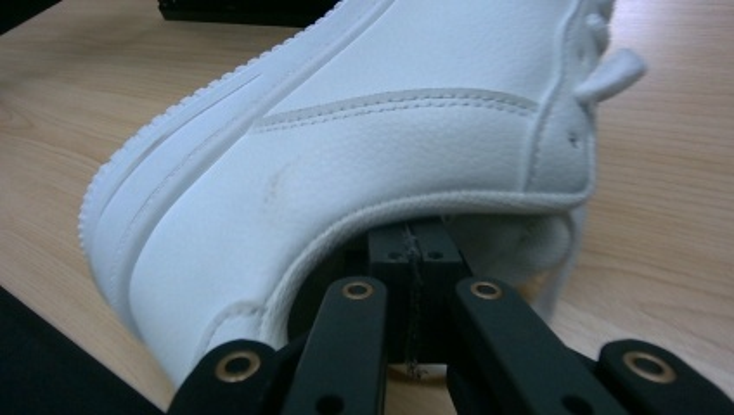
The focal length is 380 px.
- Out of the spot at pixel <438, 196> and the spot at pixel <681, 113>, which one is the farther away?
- I'd go with the spot at pixel <681, 113>.
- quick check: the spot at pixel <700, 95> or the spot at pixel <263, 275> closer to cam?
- The nearer one is the spot at pixel <263, 275>.
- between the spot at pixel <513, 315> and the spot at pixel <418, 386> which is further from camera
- The spot at pixel <418, 386>.
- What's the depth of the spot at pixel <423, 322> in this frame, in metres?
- The depth is 0.077 m.
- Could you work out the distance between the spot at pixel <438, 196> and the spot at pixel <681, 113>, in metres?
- The distance is about 0.174 m.
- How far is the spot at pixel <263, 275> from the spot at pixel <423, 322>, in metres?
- The distance is about 0.034 m.
